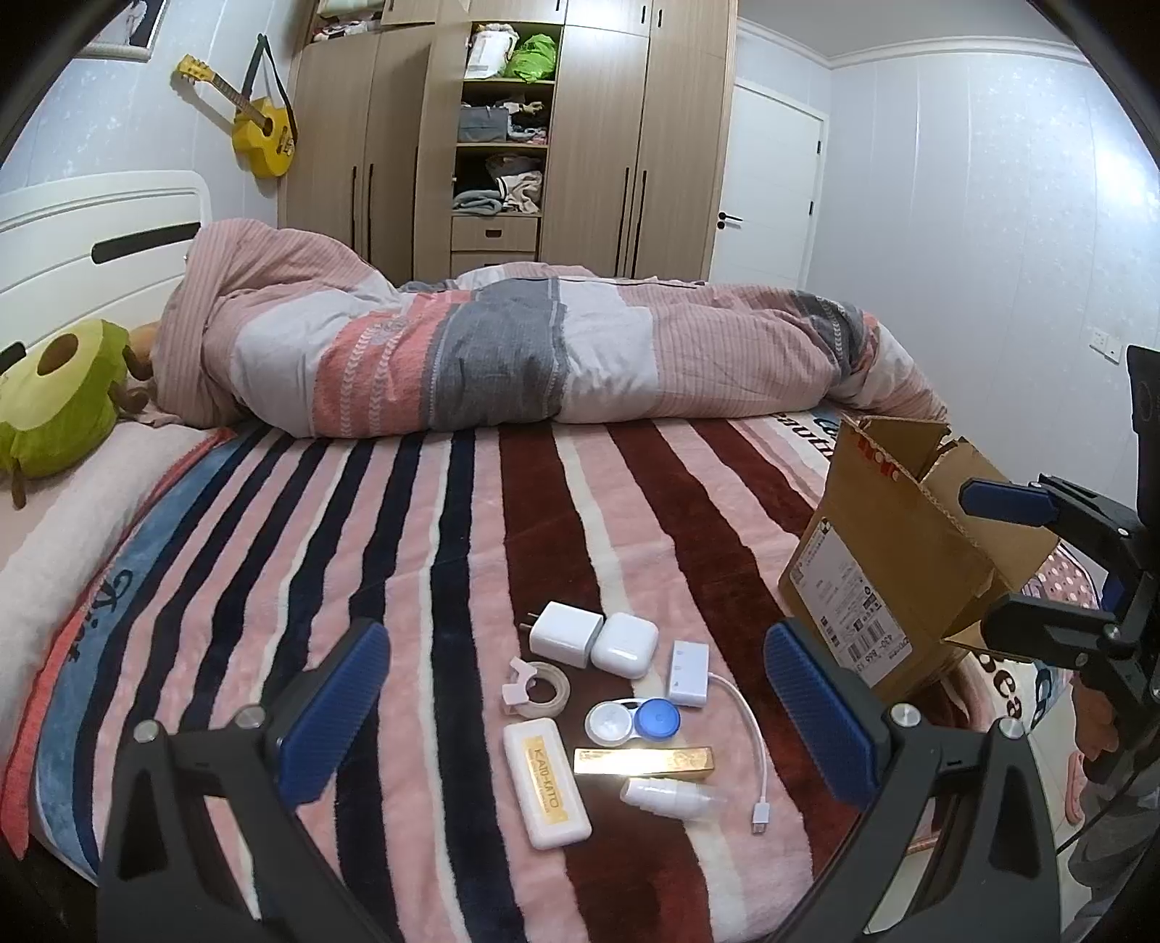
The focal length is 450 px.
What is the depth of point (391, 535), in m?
0.404
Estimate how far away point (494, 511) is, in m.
0.449
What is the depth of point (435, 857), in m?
0.180
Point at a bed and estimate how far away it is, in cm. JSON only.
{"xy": [407, 552], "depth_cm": 38.4}
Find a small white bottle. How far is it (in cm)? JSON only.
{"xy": [671, 796], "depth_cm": 20.8}
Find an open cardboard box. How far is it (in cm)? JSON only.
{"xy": [892, 566], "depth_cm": 23.2}
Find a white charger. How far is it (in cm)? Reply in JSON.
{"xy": [566, 632], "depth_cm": 30.8}
